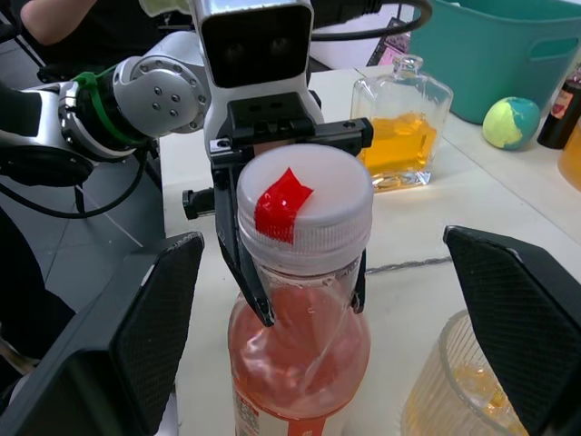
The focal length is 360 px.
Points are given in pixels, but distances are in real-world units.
The estimated distance from the spot at (517, 146) to the spot at (265, 234) is 517 mm.
A straight line from the spot at (300, 348) to the spot at (556, 214) would be 397 mm long.
Between the spot at (300, 348) and the spot at (556, 214), the lens is nearest to the spot at (300, 348).
From the camera's viewpoint, the closer of the spot at (270, 340) and the spot at (517, 146) is the spot at (270, 340).
The direct distance between the spot at (270, 340) and the spot at (361, 167) works out to 71 mm.
